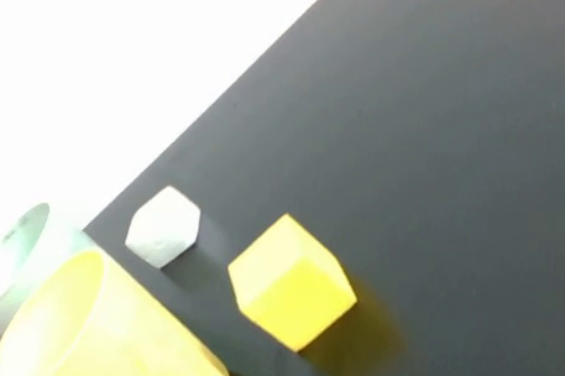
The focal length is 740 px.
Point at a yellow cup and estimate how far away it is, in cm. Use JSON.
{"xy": [110, 366], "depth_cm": 28.8}
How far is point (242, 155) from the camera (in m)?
0.484
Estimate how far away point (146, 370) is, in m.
0.299
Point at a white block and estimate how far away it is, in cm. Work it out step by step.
Location: (165, 224)
Endpoints: (137, 255), (190, 202)
Apparent size = sqrt((190 - 137)^2 + (255 - 202)^2) = 75 px
Real size ≈ 4.8 cm
Depth = focal length * real size / apparent size = 740 * 4.8 / 75 = 47.4 cm
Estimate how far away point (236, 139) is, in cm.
50.7
